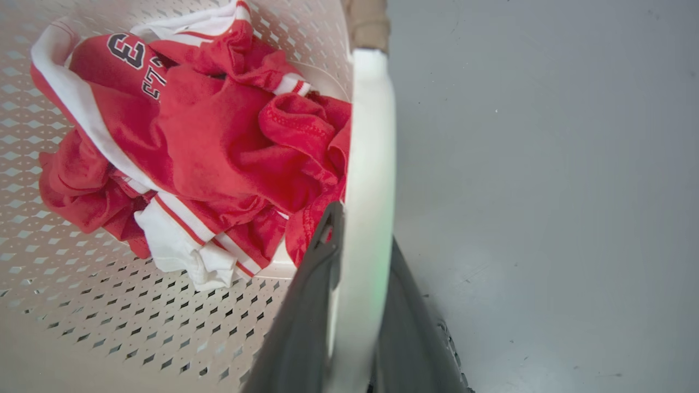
So how far away from us is the point at (584, 133) in this picture?

Estimated at 38.2 centimetres.

What's the depth of the point at (432, 191) in this frame?

Roughly 42.9 centimetres.

What's the depth of the point at (643, 40) in this frame?

Approximately 35.4 centimetres.

What's the z-distance of the point at (412, 168) from the camera?

Its depth is about 42.7 centimetres.

Compute the depth of the point at (596, 52) in camera coordinates.

Looks like 36.5 centimetres.

